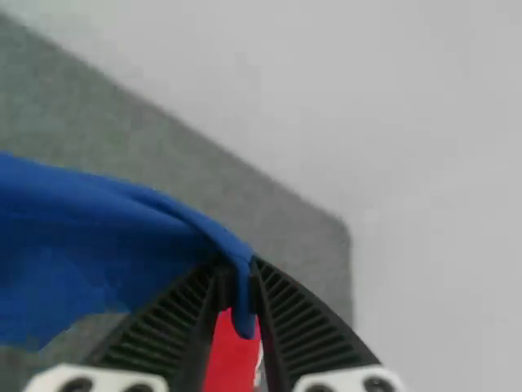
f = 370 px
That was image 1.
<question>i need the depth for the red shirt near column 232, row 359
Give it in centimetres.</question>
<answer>Around 38.6 centimetres.</answer>
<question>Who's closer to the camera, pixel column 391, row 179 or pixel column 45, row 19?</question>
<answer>Pixel column 45, row 19.</answer>
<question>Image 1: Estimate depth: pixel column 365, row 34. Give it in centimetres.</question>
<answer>Around 45.4 centimetres.</answer>
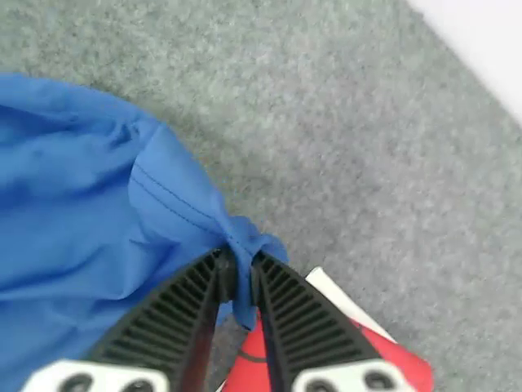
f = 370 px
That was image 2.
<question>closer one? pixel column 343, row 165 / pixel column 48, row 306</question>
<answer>Pixel column 48, row 306.</answer>
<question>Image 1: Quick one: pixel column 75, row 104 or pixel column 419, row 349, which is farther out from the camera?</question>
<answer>Pixel column 419, row 349.</answer>
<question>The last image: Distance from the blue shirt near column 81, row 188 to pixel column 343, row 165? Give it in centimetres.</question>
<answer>Around 18.7 centimetres.</answer>
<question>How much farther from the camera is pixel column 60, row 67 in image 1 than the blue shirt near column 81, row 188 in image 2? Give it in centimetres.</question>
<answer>25.6 centimetres.</answer>
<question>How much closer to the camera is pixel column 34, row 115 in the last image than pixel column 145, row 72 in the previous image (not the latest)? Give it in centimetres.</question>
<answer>32.7 centimetres.</answer>
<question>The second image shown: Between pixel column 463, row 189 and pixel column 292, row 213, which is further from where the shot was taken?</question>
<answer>Pixel column 463, row 189.</answer>
